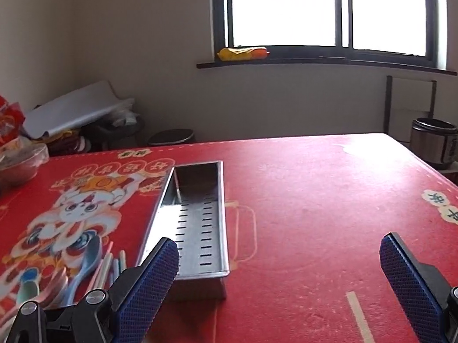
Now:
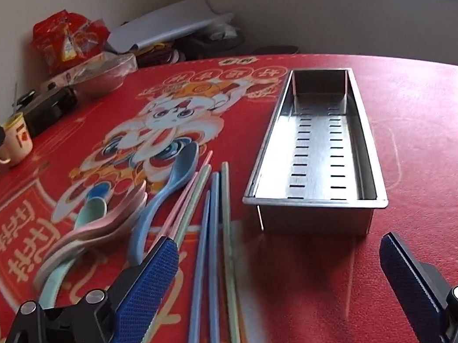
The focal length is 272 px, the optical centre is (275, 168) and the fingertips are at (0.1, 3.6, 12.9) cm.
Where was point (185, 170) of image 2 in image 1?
[94, 258]
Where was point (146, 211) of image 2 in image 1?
[68, 291]
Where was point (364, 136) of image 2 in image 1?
[222, 222]
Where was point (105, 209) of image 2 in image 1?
[38, 290]
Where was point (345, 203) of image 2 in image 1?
[207, 275]
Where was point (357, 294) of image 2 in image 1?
[220, 337]
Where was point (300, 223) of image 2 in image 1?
[174, 292]
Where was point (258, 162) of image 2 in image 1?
[140, 252]
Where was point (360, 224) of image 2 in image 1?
[218, 289]
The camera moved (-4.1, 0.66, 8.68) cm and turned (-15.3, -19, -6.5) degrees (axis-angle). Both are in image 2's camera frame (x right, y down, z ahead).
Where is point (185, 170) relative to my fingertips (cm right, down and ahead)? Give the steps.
In image 1: (94, 258)
Lens distortion: too large to triangulate
Depth: about 25.7 cm
Right of the camera: about -8.8 cm
Down from the camera: about 0.2 cm
From the fingertips = (right, down, depth) - fingertips = (-8.8, 0.2, 25.7) - (0.1, 3.6, 12.9) = (-8.9, -3.4, 12.8) cm
Is that point where the fingertips would close? no
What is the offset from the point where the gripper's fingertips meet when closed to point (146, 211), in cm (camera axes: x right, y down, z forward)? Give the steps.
In image 1: (68, 291)
Lens distortion: too large to triangulate
Depth: about 20.9 cm
Right of the camera: about -11.0 cm
Down from the camera: about 3.7 cm
From the fingertips = (right, down, depth) - fingertips = (-11.0, 3.7, 20.9) - (0.1, 3.6, 12.9) = (-11.1, 0.1, 8.0) cm
Is that point where the fingertips would close? no
